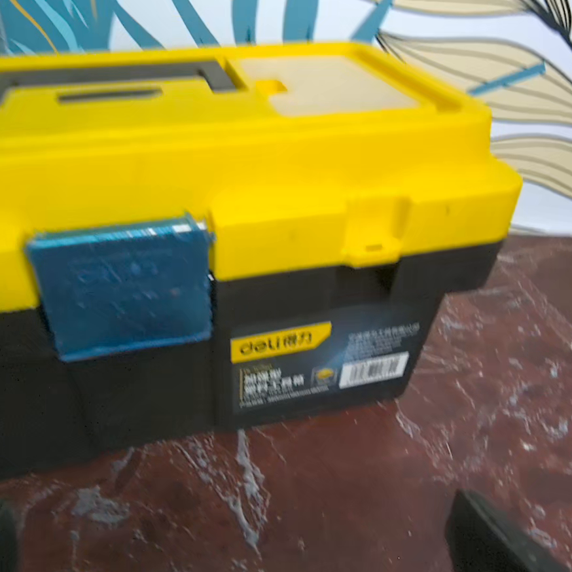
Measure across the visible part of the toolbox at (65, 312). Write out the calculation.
True span: about 21.9 cm
Endpoints: (51, 56), (74, 462)
Span in pixels = sqrt((74 - 51)^2 + (462 - 56)^2) = 407 px
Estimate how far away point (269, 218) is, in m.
0.17
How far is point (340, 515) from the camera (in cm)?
23.8
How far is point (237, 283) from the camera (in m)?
0.18
